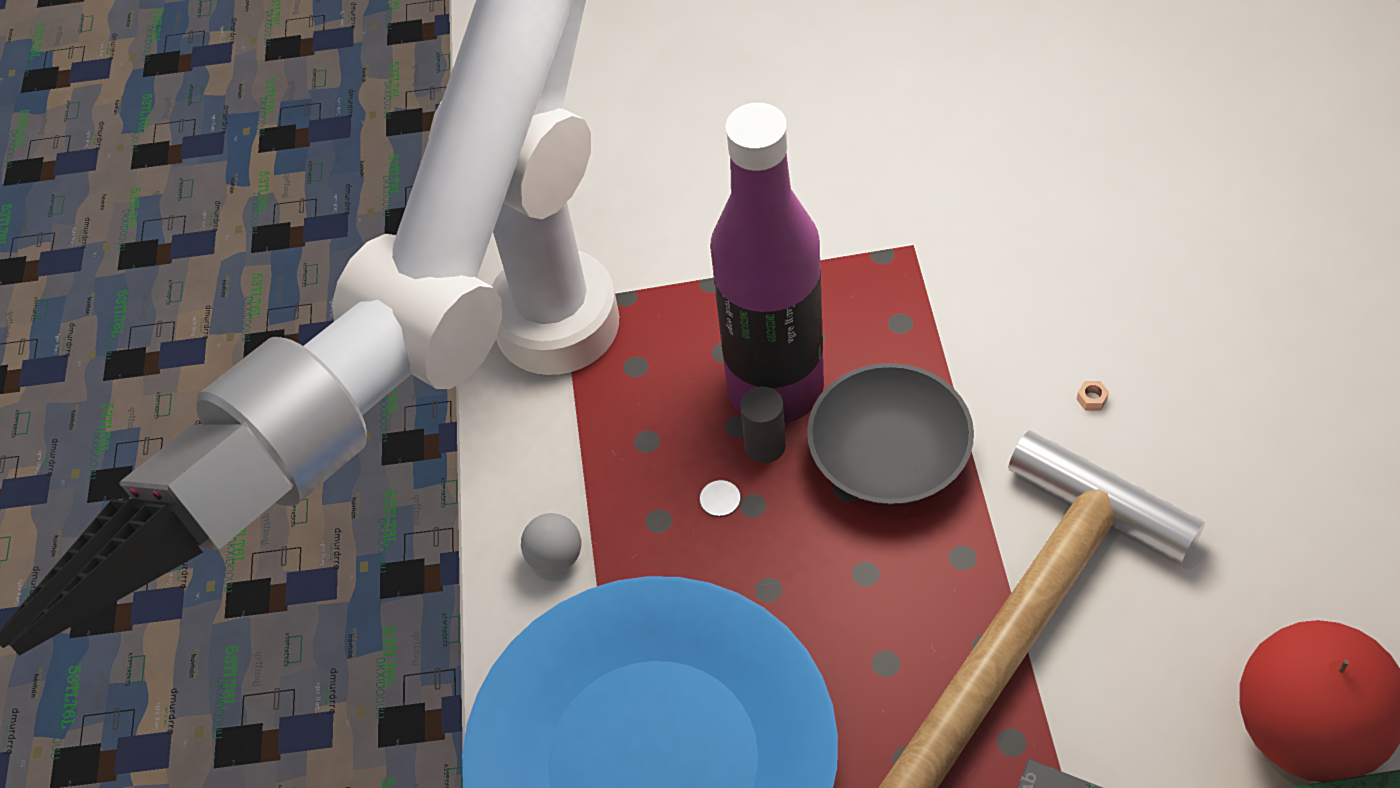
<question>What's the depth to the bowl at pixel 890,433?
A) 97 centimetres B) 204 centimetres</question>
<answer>A</answer>
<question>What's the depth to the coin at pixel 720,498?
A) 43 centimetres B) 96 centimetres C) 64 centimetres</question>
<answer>B</answer>
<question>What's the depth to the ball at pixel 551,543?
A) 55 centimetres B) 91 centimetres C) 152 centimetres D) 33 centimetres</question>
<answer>B</answer>
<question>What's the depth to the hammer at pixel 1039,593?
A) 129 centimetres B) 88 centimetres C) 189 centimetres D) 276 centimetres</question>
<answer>B</answer>
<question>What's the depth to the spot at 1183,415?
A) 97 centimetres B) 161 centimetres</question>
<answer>A</answer>
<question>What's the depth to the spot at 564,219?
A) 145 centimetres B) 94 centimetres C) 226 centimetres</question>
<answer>B</answer>
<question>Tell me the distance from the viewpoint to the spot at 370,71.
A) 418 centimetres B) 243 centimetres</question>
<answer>B</answer>
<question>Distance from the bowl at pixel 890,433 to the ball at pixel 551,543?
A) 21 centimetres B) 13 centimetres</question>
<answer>A</answer>
